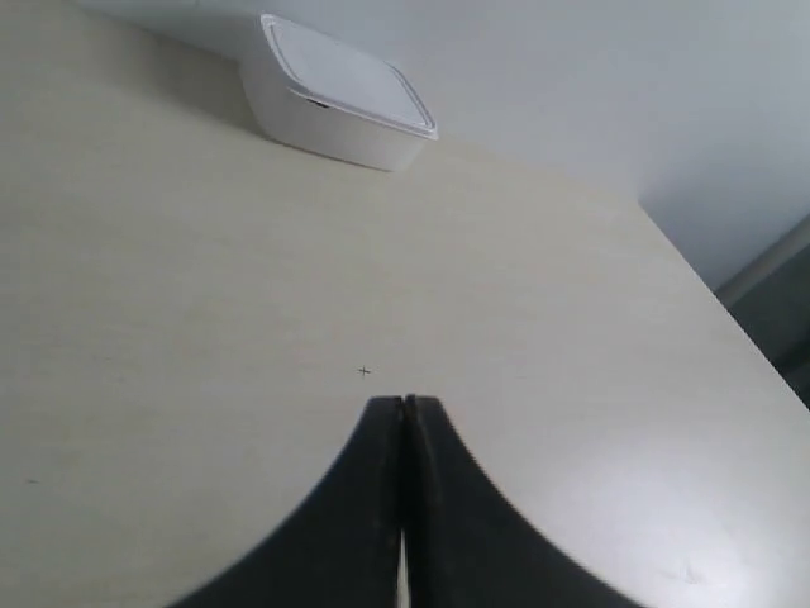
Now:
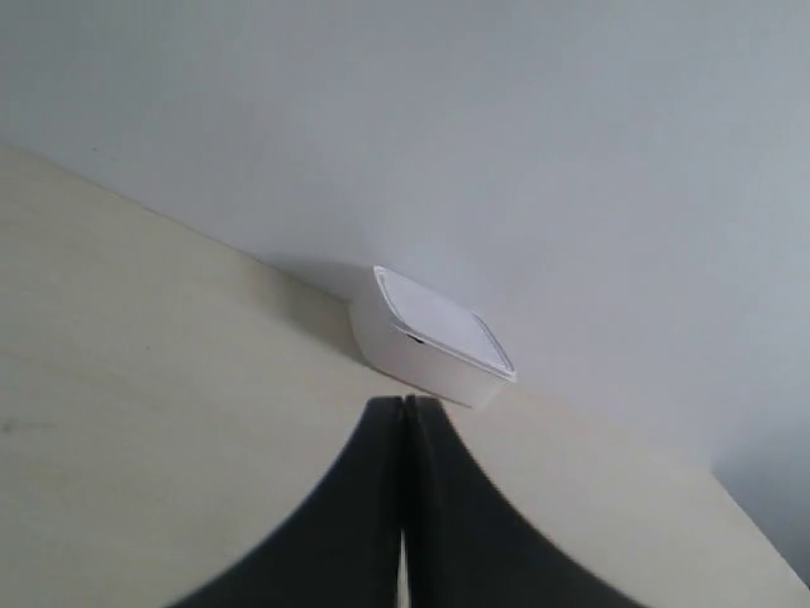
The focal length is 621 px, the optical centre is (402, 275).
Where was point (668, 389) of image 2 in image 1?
[601, 127]
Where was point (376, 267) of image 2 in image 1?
[264, 17]
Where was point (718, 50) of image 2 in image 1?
out of view
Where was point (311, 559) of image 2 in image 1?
on the gripper
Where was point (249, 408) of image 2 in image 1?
[120, 207]
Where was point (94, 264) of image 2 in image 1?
out of view
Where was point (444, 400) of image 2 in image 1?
[358, 167]
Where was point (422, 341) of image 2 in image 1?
[326, 105]
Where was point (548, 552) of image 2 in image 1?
on the gripper
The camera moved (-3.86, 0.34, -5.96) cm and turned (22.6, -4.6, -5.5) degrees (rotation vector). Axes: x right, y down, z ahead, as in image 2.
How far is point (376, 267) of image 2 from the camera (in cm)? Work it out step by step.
Match in image 1: (264, 17)
Lens distortion: small
Without the rotation = (264, 17) rotated by (-22.6, 4.6, 5.5) degrees = (337, 268)
Shift in x = 337 - 376 = -39 px
Pixels from centre = 337 - 402 = -65 px
Depth = (focal length * move right - pixels from centre * move ahead) / shift = (621 * (-3.86) - (-65) * (-5.96)) / (-39) = (-2397.06 - 387.4) / (-39) = -2784.46 / (-39) = 71.4 cm
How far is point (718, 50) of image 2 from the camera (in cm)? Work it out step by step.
Match in image 1: out of view, so can't triangulate
Depth by eye ≈ 66.5 cm
